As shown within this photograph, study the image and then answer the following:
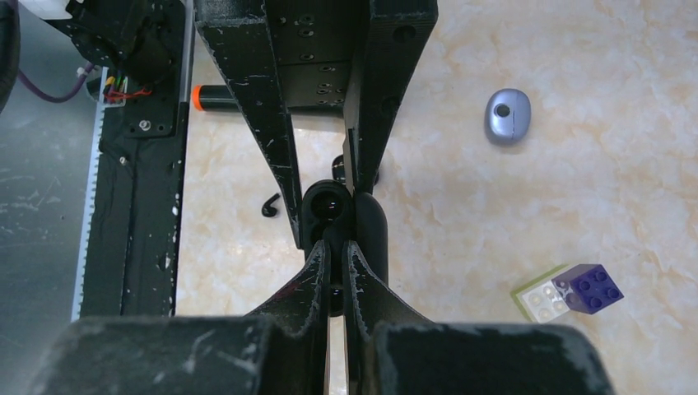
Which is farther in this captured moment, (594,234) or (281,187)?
(594,234)

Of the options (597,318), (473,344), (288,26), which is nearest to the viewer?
(473,344)

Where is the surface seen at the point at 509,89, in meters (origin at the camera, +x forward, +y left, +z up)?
(0.395, -0.179, 0.124)

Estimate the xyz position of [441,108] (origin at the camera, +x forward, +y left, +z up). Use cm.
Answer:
(42.5, -11.0, 11.0)

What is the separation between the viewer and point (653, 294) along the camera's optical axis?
1.190ft

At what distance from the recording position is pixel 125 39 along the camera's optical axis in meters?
0.37

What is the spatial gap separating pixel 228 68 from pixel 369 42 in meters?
0.05

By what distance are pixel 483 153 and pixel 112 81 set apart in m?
0.50

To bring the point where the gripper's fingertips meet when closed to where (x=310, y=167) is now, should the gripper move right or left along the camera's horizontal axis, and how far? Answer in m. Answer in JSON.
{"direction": "left", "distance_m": 0.043}

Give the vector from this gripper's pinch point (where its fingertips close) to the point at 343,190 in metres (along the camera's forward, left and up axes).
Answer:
(0.010, -0.001, 0.025)

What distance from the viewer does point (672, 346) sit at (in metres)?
0.35

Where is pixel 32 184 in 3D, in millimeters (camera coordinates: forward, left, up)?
(468, 422, 20)

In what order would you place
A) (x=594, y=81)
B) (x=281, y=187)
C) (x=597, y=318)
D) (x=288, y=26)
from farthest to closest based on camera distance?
(x=594, y=81)
(x=597, y=318)
(x=281, y=187)
(x=288, y=26)

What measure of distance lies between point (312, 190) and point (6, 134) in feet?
1.87

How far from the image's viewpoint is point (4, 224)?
0.46 metres

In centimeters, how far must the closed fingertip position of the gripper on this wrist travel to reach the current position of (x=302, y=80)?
8.1

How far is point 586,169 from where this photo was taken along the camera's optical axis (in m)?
0.39

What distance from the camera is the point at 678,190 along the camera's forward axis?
0.38 m

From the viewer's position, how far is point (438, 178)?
0.41m

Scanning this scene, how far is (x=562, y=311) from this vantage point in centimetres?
33.5

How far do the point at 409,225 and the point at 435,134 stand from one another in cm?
11.3

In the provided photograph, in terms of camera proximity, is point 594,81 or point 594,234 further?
point 594,81

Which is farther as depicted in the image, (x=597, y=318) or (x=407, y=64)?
(x=597, y=318)

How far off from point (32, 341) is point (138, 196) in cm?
21.5

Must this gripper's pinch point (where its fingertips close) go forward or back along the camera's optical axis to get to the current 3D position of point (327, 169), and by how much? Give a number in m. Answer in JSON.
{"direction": "forward", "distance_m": 0.280}

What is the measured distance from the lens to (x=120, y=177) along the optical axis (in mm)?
453

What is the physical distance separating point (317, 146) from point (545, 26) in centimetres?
31.3
